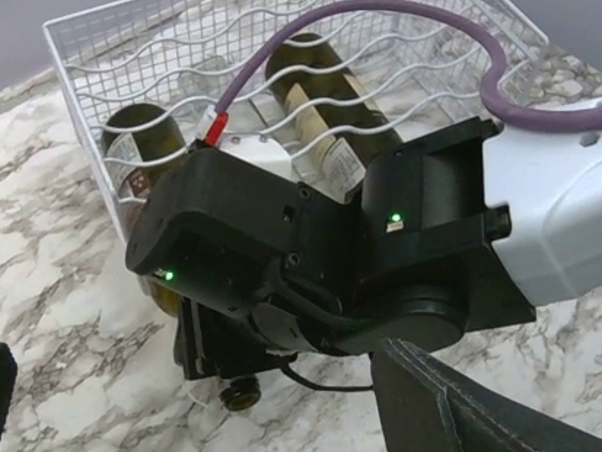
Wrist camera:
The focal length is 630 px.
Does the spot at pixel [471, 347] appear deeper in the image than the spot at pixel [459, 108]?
no

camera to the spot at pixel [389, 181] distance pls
27.9 centimeters

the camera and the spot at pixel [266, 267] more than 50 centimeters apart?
no

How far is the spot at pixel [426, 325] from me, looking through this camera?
25.5 centimeters

